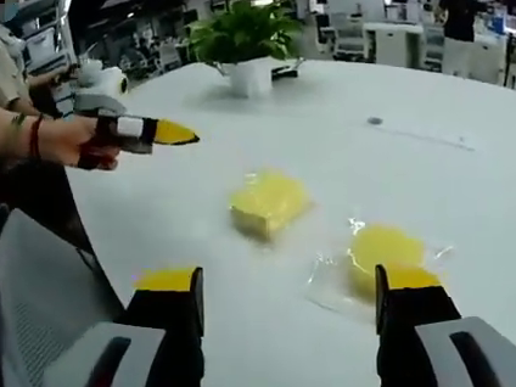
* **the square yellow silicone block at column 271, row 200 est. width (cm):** 10.6
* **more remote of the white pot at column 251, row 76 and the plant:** white pot
